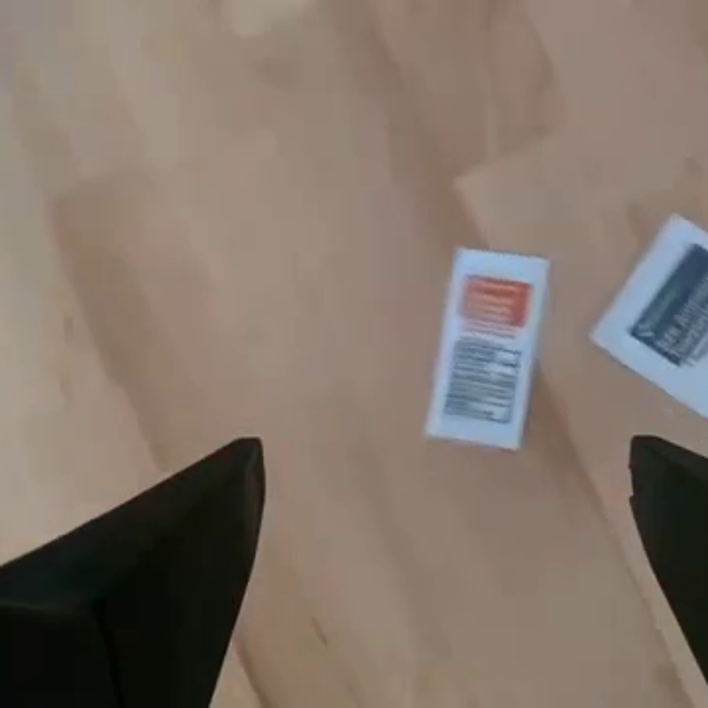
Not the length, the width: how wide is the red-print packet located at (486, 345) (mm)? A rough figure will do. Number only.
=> 32
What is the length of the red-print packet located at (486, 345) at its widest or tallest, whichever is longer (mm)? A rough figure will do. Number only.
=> 66
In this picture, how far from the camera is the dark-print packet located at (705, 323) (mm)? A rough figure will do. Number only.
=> 205
